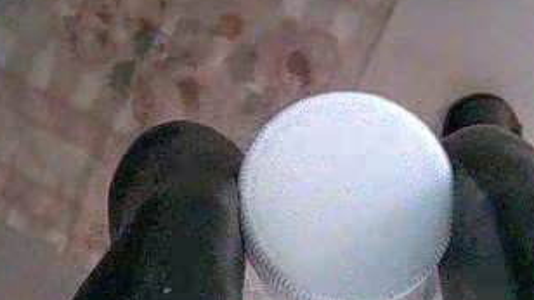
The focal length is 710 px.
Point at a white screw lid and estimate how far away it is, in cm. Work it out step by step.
Position in the image: (345, 177)
Endpoints: (241, 206), (451, 206)
Apparent span = 451 − 241 = 210 px
True span ≈ 2.6 cm
Depth = focal length × true span / apparent span = 710 × 2.6 / 210 = 8.8 cm
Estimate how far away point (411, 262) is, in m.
0.088
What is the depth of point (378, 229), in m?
0.088
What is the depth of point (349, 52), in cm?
66.9
